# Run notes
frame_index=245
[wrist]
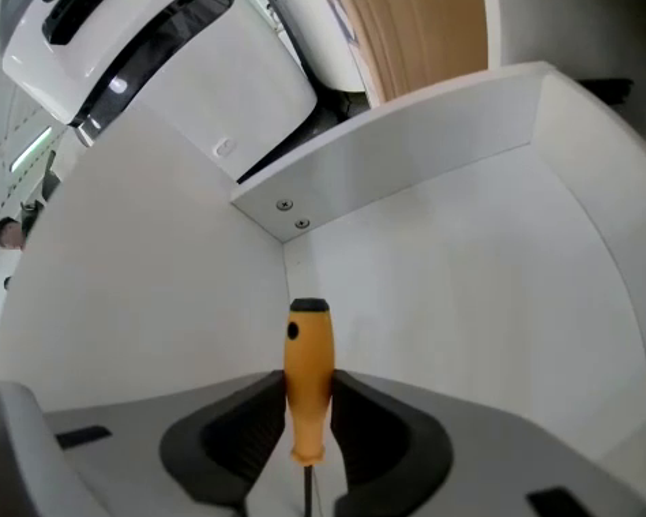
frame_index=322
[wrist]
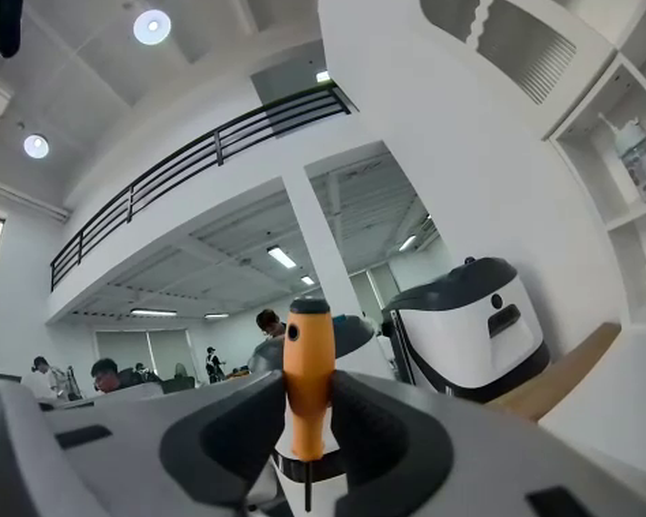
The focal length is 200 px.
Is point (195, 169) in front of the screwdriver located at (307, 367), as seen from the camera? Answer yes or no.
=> no
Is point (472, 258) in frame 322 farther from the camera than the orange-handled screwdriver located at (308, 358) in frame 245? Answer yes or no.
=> yes
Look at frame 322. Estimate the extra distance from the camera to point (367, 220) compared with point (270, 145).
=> ~2150 millimeters
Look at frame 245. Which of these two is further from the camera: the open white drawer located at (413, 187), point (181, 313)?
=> the open white drawer located at (413, 187)
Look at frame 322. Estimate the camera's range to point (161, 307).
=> ~4037 millimeters
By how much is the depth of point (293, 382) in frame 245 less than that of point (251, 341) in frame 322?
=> 5059 millimeters
